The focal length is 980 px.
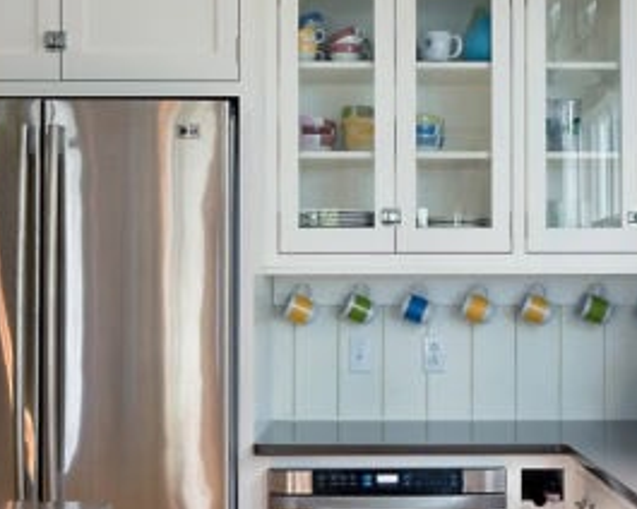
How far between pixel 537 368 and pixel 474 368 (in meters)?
0.20

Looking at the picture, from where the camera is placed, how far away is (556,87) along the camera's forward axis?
277 centimetres

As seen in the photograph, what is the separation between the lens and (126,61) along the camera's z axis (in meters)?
2.61

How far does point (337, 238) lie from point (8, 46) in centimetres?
98

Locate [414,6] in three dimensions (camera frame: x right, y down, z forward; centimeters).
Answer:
(28, -70, 277)

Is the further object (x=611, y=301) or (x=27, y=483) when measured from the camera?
(x=611, y=301)

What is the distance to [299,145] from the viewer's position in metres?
2.80

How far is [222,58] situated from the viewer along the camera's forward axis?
2.59m

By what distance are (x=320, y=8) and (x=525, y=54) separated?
23.6 inches

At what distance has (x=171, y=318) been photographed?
2425mm

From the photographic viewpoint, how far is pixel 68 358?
96.2 inches

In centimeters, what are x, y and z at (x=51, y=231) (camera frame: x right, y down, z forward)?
(-63, -5, 245)

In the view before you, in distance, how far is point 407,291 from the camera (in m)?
3.05

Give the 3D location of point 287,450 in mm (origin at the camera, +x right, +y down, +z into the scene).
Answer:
(-76, 502, 2502)

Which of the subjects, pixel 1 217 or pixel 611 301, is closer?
pixel 1 217

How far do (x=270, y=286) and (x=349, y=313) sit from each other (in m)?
0.26

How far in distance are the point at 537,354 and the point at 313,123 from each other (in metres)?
0.99

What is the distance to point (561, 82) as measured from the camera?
9.10ft

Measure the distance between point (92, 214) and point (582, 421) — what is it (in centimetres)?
158

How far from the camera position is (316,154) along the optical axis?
2796 millimetres

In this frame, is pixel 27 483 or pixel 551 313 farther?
pixel 551 313
